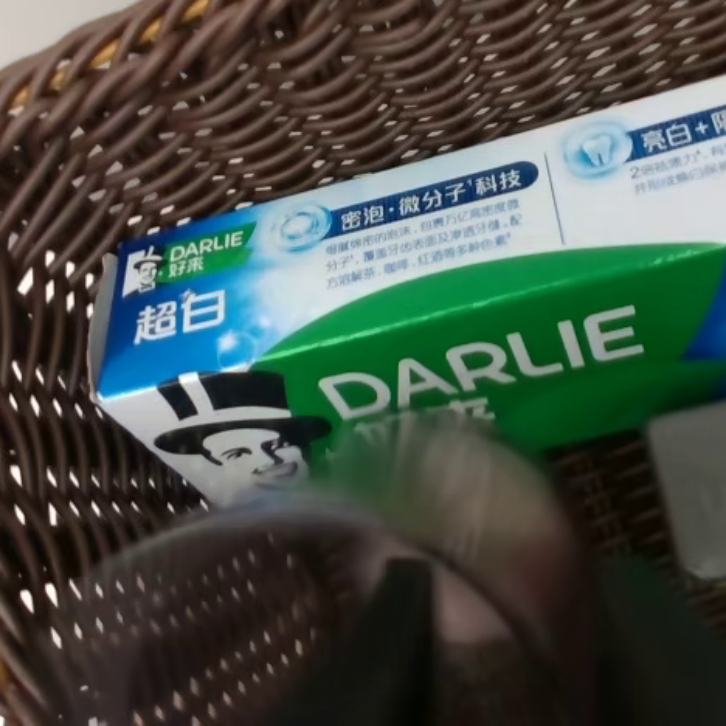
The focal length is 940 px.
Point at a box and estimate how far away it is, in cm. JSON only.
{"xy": [573, 280], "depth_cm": 17.8}
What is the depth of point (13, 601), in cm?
17.1
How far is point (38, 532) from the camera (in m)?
0.184
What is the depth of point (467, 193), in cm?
19.4
